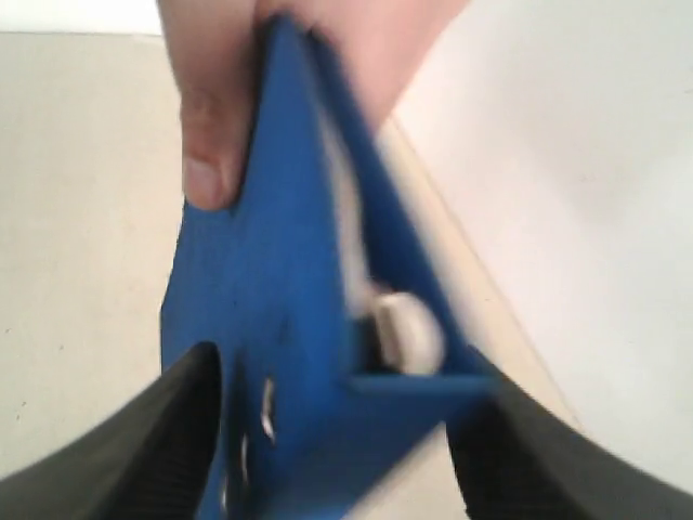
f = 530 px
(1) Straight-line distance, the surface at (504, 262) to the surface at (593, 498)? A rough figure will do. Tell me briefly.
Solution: ~0.60 meters
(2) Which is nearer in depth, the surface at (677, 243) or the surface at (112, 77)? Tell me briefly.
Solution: The surface at (677, 243) is nearer the lens.
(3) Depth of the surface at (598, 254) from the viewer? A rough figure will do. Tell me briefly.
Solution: Around 0.52 meters.
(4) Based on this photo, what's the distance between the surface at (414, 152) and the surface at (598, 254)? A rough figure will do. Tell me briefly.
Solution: I get 0.34 meters.
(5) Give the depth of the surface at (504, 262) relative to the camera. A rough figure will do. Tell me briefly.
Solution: It's roughly 0.64 meters from the lens.
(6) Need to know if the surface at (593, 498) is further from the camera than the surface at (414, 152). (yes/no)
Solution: no
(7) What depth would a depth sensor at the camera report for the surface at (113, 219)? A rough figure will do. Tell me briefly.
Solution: 0.58 meters, roughly.
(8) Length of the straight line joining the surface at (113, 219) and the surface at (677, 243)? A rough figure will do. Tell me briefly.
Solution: Somewhere around 0.54 meters.
